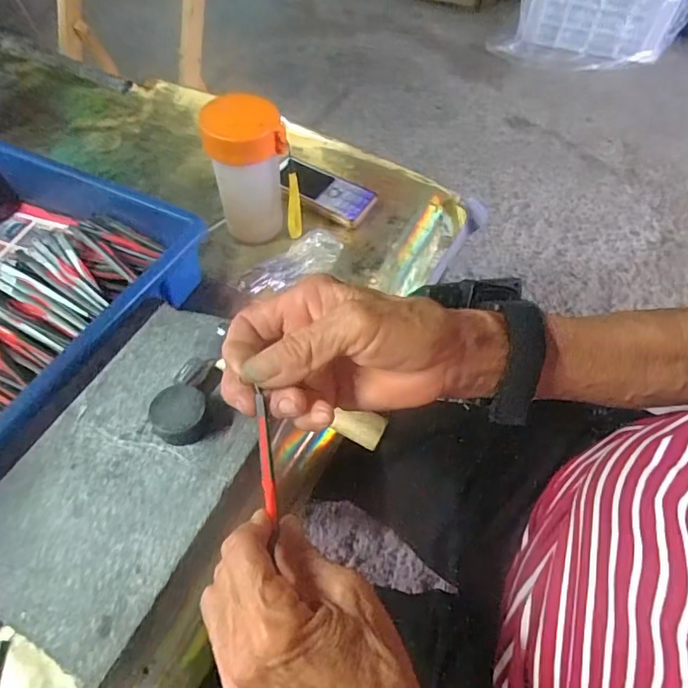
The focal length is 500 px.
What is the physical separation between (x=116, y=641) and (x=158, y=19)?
47.52 inches

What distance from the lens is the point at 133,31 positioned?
1107 mm

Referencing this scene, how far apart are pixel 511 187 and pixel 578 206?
0.632 feet

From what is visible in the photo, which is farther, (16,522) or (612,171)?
(612,171)

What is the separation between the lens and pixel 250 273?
20.03 inches

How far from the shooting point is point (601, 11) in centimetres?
180.8

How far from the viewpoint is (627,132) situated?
5.392 feet

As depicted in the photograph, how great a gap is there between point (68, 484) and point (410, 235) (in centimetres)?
40.1

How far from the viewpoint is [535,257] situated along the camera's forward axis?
129.1cm

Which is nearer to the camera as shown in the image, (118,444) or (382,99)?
(118,444)

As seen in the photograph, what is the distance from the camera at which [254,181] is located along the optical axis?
1.593 feet

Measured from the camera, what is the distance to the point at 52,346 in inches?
15.57

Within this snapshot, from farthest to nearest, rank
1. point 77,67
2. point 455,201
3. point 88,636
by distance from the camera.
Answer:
1. point 77,67
2. point 455,201
3. point 88,636

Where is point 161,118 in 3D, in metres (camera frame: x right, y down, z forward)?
(-0.239, -0.295, 0.658)

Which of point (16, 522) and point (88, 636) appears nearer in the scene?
point (88, 636)

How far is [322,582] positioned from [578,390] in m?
0.177

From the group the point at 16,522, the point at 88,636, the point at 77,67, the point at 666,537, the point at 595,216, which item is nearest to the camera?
the point at 666,537

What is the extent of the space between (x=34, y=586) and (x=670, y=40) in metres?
2.413

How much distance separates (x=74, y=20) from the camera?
1082 mm

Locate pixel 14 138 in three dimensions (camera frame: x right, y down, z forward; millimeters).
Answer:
(-408, -255, 624)

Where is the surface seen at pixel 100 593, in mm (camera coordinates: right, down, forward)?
(-141, 144, 290)

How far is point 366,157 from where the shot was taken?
611 mm

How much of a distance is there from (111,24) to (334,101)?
73.2 centimetres
